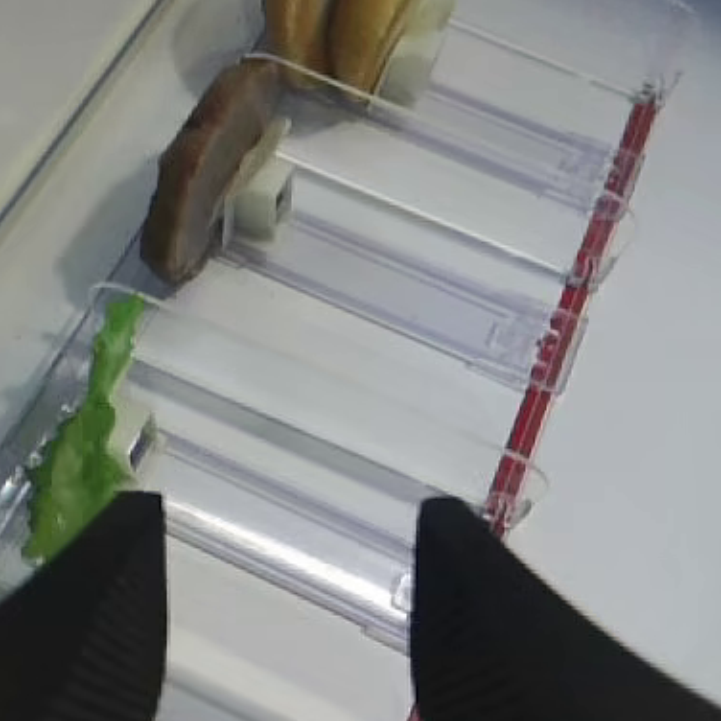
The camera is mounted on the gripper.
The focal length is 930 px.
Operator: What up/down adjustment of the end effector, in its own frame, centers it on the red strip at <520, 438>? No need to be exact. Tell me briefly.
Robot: You'd move 10 centimetres down.
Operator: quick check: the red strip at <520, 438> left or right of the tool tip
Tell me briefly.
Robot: The red strip at <520, 438>? right.
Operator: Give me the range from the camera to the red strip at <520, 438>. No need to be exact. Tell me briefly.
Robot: 38 centimetres or so.
